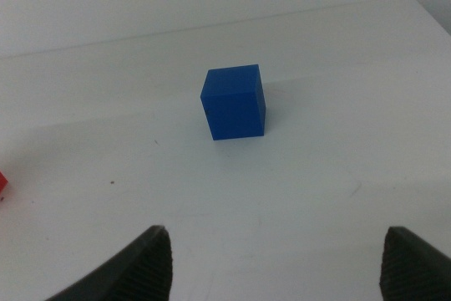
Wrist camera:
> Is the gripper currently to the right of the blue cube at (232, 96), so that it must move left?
Yes.
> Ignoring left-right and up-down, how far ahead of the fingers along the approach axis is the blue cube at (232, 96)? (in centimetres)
About 22.9 centimeters.
